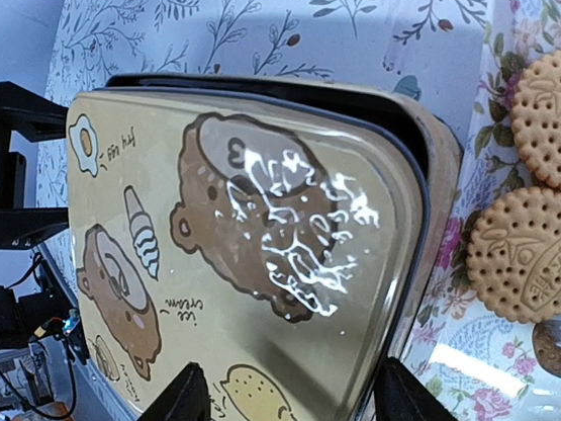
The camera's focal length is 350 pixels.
Give the 3D distance separating point column 95, row 352 and point column 322, row 375.
[A] 4.5 centimetres [B] 2.2 centimetres [C] 18.6 centimetres [D] 9.1 centimetres
Answer: C
Determine whether point column 208, row 20 is located at a distance greater than 50 centimetres from the camera.
[A] Yes [B] No
Answer: B
Is point column 178, row 271 or is point column 95, row 352 the farther one from the camera?
[A] point column 95, row 352 [B] point column 178, row 271
Answer: A
What's the depth of point column 322, row 375 in this frame?
[A] 28.1 centimetres [B] 8.6 centimetres [C] 15.5 centimetres [D] 4.7 centimetres
Answer: B
What's the range from the camera to point column 322, row 141?
[A] 3.4 centimetres [B] 11.2 centimetres [C] 5.1 centimetres [D] 7.5 centimetres
Answer: D
Which is further into the scene, point column 128, row 61 or point column 207, row 28?
[A] point column 128, row 61 [B] point column 207, row 28
Answer: A
